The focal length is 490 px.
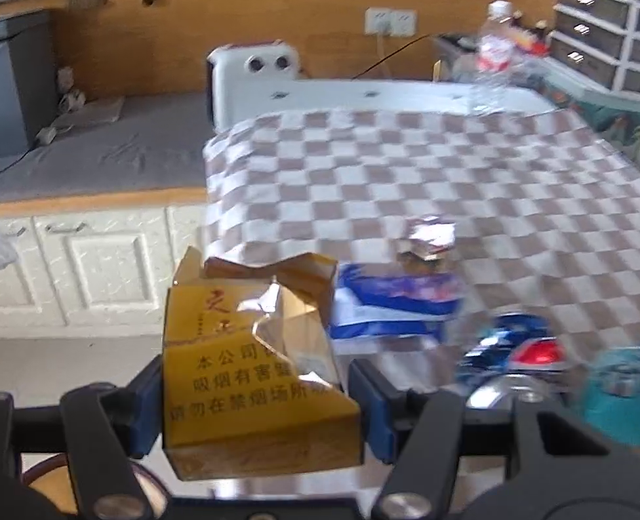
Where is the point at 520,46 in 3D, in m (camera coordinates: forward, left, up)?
(1.413, -0.682, 0.692)

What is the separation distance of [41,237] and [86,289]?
0.20 meters

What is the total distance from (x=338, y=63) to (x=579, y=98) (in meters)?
0.77

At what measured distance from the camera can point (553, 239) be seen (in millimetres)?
536

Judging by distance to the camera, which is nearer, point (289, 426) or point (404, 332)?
point (289, 426)

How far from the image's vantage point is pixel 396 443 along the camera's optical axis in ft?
0.31

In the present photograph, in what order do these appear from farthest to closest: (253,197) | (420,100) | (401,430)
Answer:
(420,100) > (253,197) > (401,430)

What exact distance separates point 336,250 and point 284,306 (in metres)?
0.36

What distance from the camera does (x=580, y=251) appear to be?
0.52 metres

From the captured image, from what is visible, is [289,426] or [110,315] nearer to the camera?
[289,426]

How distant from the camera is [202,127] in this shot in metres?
1.25

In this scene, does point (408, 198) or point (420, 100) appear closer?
point (408, 198)

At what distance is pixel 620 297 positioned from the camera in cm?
46.0

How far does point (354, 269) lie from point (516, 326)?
13.8 centimetres

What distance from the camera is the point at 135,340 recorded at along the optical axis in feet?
4.34

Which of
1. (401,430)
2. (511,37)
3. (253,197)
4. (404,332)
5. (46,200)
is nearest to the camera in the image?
(401,430)

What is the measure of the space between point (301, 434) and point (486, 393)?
0.24 metres

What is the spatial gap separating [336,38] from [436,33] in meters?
0.35

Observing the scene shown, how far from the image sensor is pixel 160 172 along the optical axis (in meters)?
1.05

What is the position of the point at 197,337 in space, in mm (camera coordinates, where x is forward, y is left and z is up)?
(123, 32, -20)

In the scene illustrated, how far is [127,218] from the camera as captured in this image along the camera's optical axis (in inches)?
42.59

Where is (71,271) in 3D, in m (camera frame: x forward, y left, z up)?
(1.152, 0.640, -0.034)

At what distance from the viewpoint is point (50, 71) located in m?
1.23
